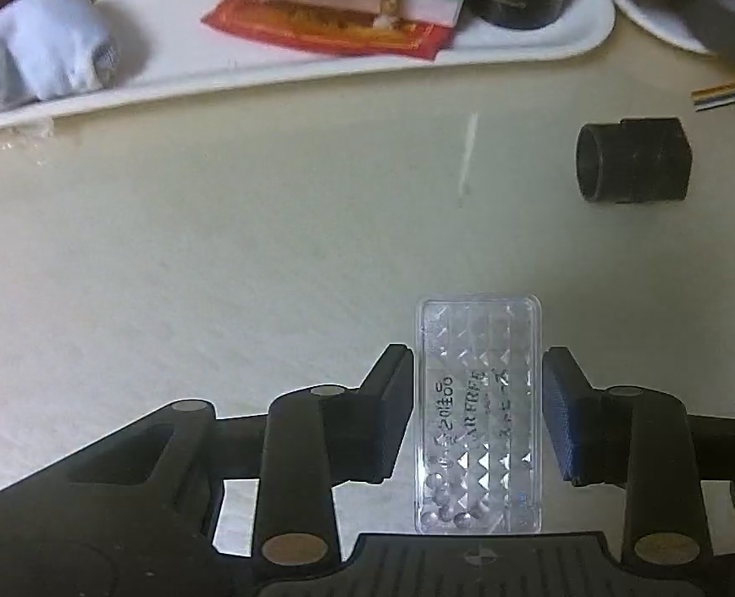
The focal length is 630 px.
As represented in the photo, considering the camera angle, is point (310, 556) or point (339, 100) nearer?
point (310, 556)

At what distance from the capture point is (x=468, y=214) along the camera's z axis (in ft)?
0.947

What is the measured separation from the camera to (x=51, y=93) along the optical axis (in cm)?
29.4

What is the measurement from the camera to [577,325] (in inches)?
10.44

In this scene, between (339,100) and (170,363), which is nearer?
(170,363)

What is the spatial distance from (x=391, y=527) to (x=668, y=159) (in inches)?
7.86

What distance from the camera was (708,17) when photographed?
0.292m

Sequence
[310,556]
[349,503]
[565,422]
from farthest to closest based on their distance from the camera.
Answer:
1. [349,503]
2. [565,422]
3. [310,556]

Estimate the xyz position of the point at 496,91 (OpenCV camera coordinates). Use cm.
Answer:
(6.8, -11.1, 32.0)

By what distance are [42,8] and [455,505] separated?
31.2cm

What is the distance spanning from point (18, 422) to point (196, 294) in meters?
0.102

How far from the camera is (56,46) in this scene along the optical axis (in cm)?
28.4

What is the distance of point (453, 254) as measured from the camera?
0.280 m

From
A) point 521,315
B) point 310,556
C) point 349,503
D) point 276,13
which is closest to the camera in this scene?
point 310,556

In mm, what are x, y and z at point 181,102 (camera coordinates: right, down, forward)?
(-102, -101, 316)

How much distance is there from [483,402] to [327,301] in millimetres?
130

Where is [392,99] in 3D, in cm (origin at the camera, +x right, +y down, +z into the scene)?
(1.1, -10.3, 31.6)

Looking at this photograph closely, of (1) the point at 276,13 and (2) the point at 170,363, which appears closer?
(2) the point at 170,363

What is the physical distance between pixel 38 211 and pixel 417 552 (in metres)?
0.290

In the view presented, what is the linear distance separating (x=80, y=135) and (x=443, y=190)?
0.196 m

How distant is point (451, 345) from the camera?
15.4 cm

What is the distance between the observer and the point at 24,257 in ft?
0.910

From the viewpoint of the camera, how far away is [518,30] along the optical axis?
0.338 m
